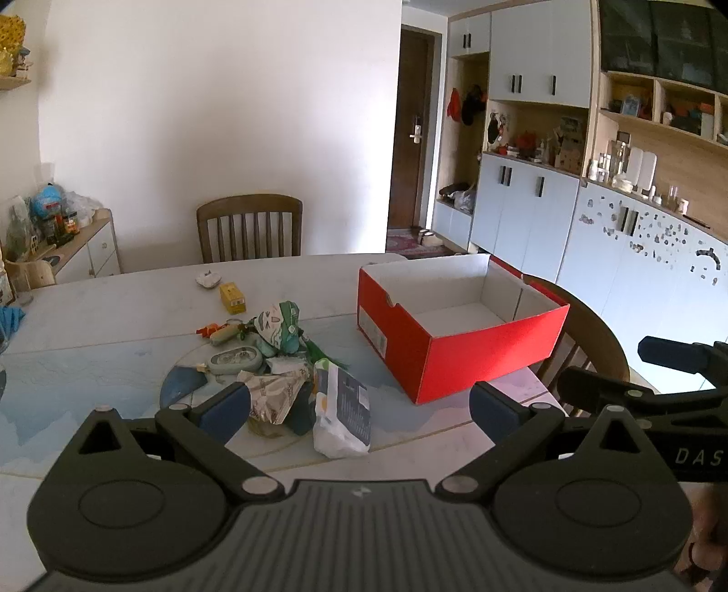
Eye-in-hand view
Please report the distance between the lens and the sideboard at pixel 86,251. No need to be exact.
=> approximately 0.89 meters
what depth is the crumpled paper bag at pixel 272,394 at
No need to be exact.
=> approximately 0.38 meters
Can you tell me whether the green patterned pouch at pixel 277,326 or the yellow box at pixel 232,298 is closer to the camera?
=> the green patterned pouch
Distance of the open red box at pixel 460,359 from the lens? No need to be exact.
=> approximately 0.41 meters
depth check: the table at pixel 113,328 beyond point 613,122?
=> no
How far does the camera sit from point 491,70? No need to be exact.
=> approximately 2.10 meters
